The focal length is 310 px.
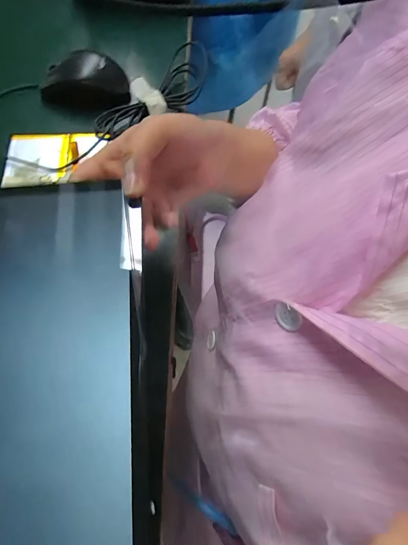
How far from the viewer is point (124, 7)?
20.82 inches

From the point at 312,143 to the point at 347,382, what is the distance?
163 mm

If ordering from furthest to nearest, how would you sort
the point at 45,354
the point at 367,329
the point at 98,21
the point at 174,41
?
the point at 174,41 > the point at 98,21 > the point at 45,354 > the point at 367,329

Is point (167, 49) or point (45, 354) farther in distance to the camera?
point (167, 49)

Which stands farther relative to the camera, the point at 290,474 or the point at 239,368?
the point at 239,368

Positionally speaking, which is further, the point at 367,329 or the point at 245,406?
the point at 245,406

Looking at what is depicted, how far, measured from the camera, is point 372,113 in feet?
0.666

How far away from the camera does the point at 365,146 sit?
0.670 feet

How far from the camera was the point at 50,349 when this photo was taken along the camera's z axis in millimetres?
330

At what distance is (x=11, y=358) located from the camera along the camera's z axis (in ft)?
1.027

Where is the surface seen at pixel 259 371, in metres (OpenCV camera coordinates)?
(0.037, 0.068, 0.209)

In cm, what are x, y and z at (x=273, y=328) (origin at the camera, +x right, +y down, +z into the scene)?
(4.6, 3.9, 21.2)

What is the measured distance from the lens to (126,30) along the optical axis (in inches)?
22.73

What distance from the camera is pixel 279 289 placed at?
0.214 meters

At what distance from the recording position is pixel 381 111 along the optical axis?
0.199 meters

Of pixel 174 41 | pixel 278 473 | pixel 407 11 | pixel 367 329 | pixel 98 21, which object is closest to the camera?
pixel 367 329

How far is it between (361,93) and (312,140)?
0.037 m

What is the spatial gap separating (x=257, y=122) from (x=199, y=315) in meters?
0.226

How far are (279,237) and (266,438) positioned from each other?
135 mm

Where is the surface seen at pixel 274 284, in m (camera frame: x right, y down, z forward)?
(0.048, 0.009, 0.219)

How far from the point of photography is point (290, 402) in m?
0.184

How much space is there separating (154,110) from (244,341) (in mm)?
300

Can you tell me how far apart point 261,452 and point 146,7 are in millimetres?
669
